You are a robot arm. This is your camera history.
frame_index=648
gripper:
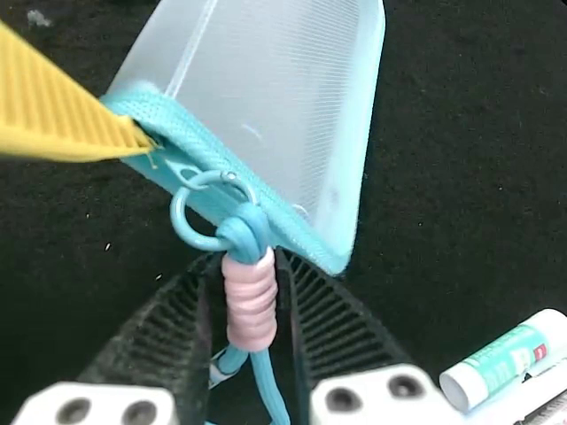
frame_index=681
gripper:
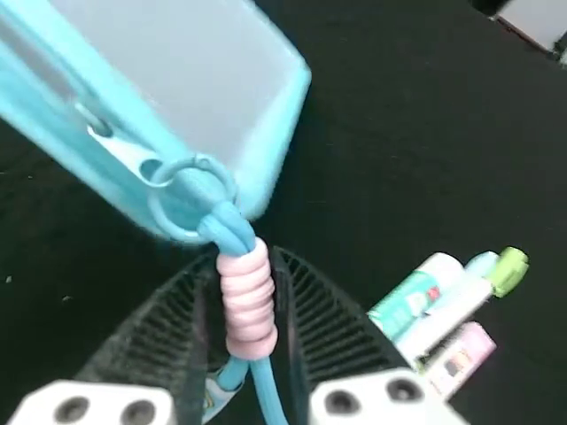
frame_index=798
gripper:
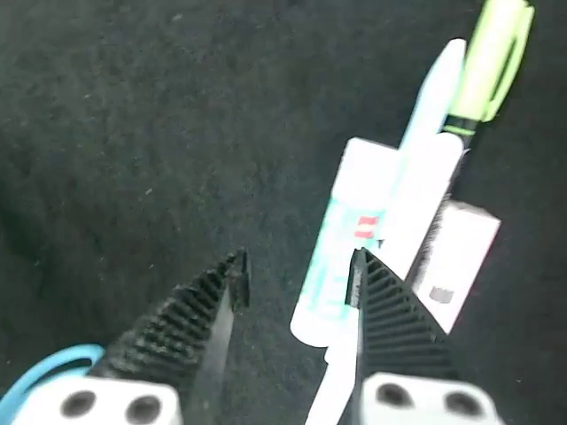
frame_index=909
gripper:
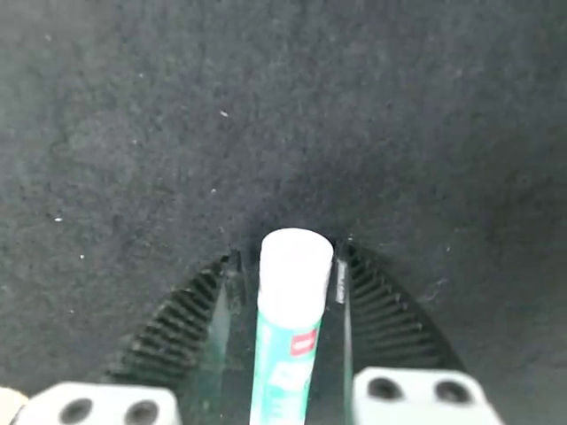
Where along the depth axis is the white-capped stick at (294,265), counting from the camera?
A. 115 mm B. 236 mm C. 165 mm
A.

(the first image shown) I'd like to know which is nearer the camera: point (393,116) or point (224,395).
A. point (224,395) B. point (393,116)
A.

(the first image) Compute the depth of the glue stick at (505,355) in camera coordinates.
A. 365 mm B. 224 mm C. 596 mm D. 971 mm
B.

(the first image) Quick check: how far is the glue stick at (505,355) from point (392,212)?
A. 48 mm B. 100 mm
B.

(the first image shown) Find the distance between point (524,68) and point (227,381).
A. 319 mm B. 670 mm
A.

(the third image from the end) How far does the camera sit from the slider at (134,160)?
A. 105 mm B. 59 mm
A.

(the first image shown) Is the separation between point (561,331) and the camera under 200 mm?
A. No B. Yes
A.

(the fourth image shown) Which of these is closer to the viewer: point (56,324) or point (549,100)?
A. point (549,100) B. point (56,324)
A.

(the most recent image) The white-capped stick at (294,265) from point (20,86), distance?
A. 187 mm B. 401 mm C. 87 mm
C.

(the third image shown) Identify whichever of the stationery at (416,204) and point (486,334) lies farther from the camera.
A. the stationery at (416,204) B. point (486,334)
B.

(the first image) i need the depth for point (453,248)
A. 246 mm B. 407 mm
A.

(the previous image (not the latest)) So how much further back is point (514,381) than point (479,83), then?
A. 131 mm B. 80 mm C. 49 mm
C.

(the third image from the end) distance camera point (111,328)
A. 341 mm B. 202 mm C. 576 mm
B.

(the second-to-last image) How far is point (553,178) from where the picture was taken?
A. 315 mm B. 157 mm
B.

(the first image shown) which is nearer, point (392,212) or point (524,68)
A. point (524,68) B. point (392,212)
B.

